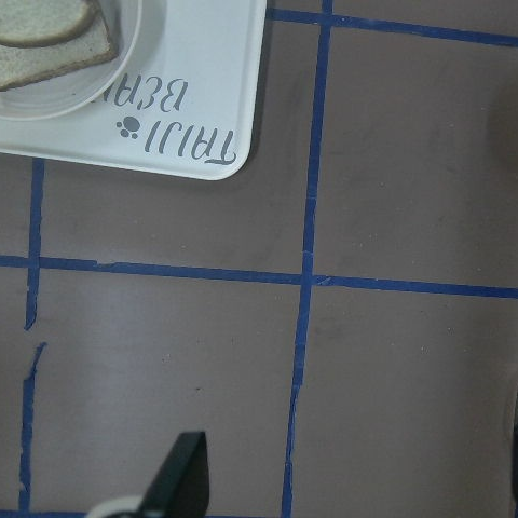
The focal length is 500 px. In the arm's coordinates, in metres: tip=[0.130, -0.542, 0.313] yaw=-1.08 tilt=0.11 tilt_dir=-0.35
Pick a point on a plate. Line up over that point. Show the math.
Plate: at (59, 96)
Going straight down, the gripper lands at: (305, 315)
Error right in the image: about -0.214 m
Error up in the image: about 0.200 m
Image right, in the arm's axes = (cos(yaw), sin(yaw)) = (cos(-1.08), sin(-1.08)) = (0.471, -0.882)
Image up, in the arm's axes = (-sin(yaw), cos(yaw)) = (0.882, 0.471)
Move = error right * image right + error up * image up = -0.214 * (0.471, -0.882) + 0.200 * (0.882, 0.471) = (0.076, 0.283) m
Target = tip + move = (0.130, -0.542) + (0.076, 0.283) = (0.206, -0.259) m
Distance to move = sqrt(0.076^2 + 0.283^2) = 0.293 m
Lined up before the move (within 0.02 m)? 0.293 >= 0.02, so no
